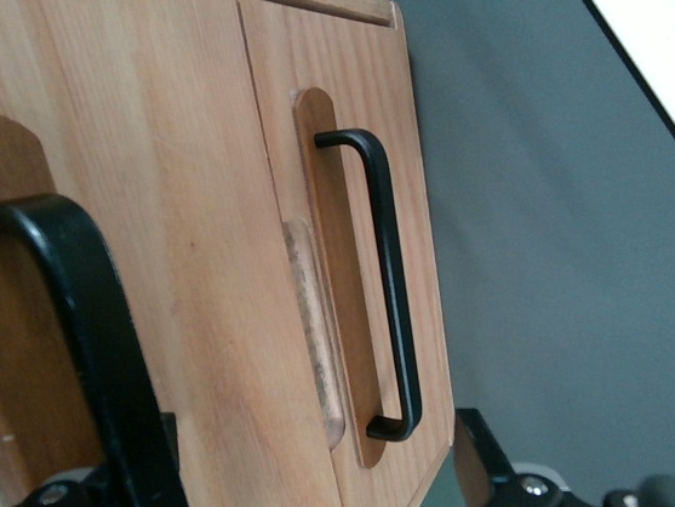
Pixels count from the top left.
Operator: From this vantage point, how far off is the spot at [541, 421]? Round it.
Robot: 35cm
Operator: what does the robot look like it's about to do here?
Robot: it looks like it's reaching for a handle to open a wooden cabinet.
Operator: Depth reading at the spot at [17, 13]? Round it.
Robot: 12cm
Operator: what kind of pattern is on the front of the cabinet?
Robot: light wood grain
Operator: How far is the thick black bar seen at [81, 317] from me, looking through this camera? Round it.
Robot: 10cm
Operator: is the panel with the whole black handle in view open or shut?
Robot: it looks shut.
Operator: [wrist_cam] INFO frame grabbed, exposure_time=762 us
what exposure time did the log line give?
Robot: the exposure time was 762 us.
